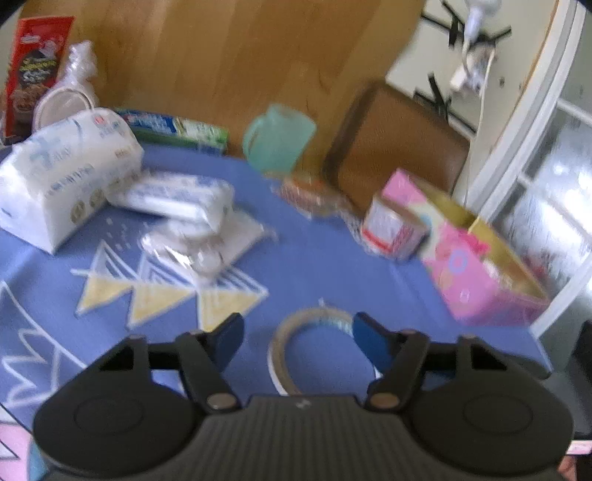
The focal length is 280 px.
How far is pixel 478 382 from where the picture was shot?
0.187 ft

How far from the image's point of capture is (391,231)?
32.4 centimetres

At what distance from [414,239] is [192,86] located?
42.1 cm

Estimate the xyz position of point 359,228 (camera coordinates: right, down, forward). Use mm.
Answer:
(78, -35, 373)

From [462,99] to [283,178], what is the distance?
49.6 cm

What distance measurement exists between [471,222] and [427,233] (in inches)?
13.05

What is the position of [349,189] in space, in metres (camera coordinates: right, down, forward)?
(0.090, -0.123, 0.516)

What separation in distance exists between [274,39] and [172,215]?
358mm

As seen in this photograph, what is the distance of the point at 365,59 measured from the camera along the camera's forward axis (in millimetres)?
402

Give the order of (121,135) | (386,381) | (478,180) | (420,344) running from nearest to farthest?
(386,381) → (420,344) → (121,135) → (478,180)

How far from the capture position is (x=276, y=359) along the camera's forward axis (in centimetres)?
16.1

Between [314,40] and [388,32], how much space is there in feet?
0.472

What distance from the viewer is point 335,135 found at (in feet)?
1.580

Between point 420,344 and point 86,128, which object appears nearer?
point 420,344

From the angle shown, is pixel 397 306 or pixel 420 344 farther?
pixel 397 306

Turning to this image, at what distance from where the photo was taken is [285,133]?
37.6 centimetres

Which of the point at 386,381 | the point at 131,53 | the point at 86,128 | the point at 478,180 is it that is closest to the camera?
the point at 386,381

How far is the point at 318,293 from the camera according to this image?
23.4 cm

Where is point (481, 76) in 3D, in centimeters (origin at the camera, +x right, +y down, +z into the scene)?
(37.0, -36.6, 38.7)

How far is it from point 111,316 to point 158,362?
0.089m

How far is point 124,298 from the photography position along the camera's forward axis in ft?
0.489

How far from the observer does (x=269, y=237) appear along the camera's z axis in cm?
26.9

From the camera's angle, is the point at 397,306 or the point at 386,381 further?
the point at 397,306
